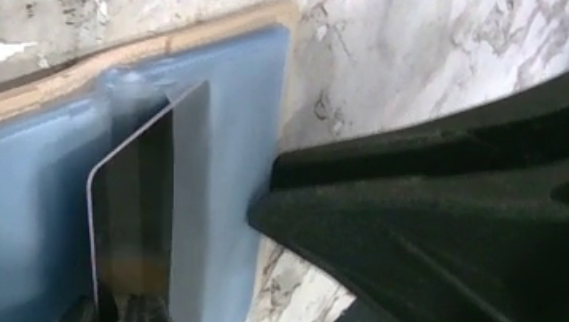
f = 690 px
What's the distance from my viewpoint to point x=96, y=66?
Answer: 14.3 cm
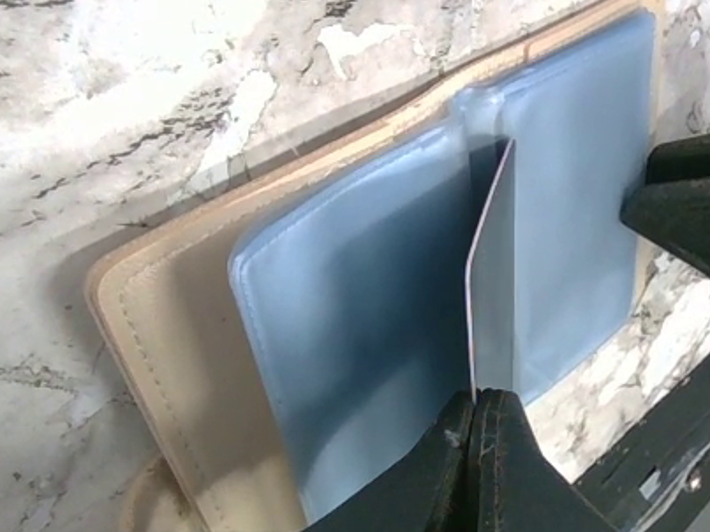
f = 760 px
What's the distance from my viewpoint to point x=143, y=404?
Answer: 13.6 cm
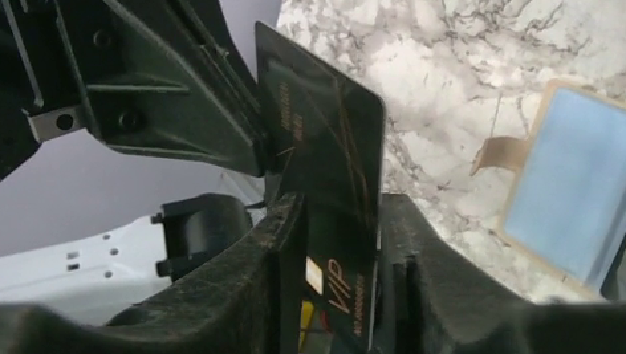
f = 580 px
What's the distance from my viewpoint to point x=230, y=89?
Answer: 17.4 cm
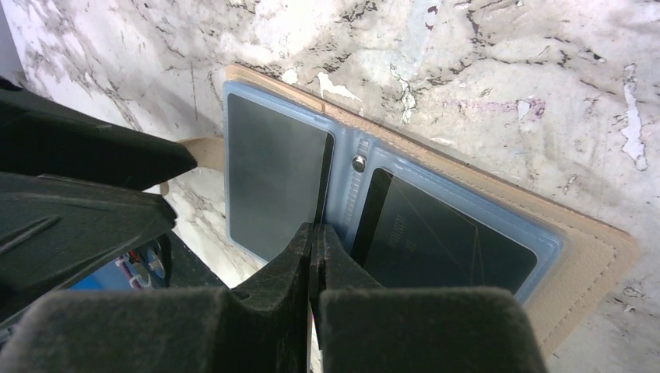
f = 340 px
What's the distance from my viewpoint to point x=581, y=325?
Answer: 9.7 cm
